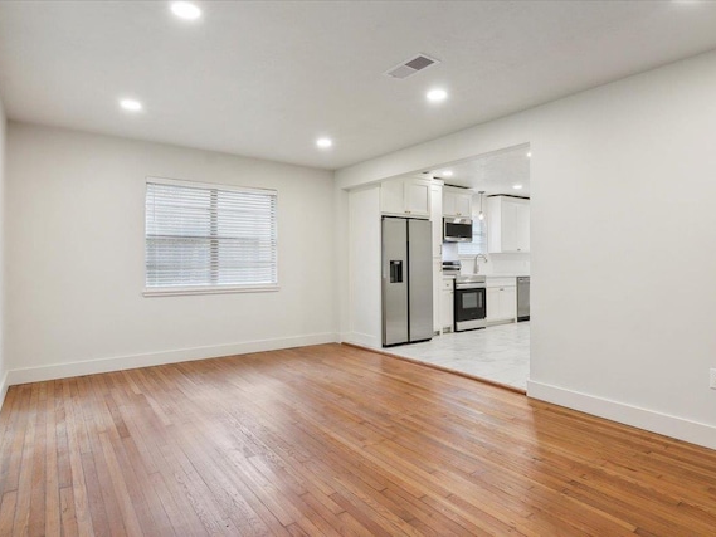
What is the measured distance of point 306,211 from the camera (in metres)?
6.19

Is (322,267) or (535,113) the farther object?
(322,267)

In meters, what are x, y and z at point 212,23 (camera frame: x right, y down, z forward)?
(-0.85, -1.44, 2.47)

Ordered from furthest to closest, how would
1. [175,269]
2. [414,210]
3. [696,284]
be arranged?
[414,210] > [175,269] > [696,284]

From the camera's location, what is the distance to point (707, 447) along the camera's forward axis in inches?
105

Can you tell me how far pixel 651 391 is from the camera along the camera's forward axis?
297cm

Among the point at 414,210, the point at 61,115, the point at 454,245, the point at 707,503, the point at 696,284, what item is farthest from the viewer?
the point at 454,245

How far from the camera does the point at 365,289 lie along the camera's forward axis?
19.7 feet

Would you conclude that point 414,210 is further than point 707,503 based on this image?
Yes

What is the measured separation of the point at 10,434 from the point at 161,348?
2.06 metres

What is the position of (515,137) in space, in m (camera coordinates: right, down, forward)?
(1.45, -1.21, 3.85)

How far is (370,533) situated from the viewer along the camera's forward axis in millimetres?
1849

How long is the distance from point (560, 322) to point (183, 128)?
4132mm

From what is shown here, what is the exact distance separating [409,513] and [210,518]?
941 millimetres

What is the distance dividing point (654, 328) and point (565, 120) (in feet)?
5.89

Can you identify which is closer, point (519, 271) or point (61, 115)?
point (61, 115)

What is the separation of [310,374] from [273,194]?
2.62 meters

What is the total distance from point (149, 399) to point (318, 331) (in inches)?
113

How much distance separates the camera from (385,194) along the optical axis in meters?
5.90

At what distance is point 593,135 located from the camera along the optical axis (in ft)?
10.8

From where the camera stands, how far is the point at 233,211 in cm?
560

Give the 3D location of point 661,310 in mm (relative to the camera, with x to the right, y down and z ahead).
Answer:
(2148, 294, 2930)

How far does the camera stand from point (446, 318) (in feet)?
23.1
